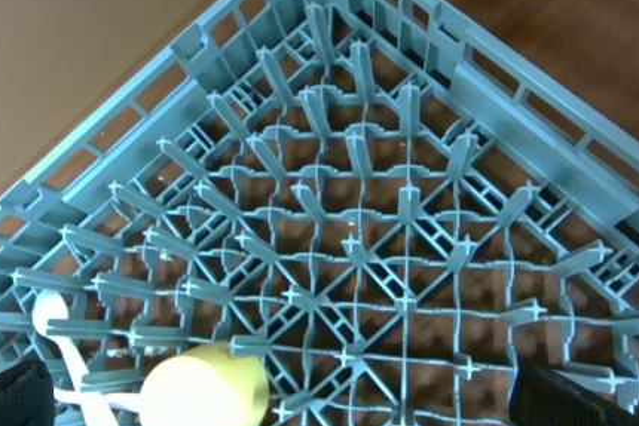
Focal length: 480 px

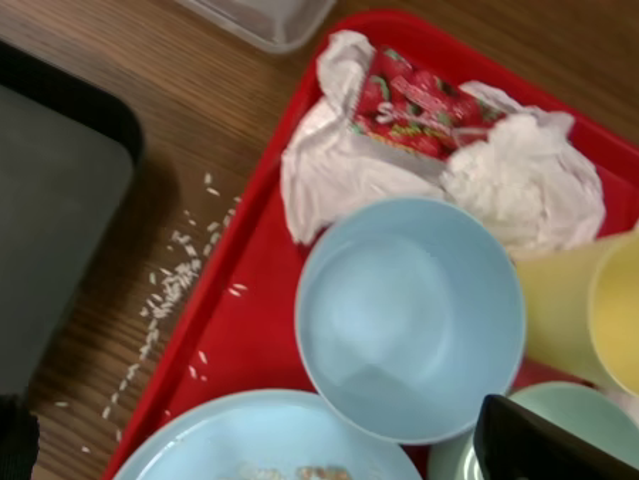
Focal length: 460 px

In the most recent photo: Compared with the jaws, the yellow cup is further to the right in the image.
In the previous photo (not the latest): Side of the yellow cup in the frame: left.
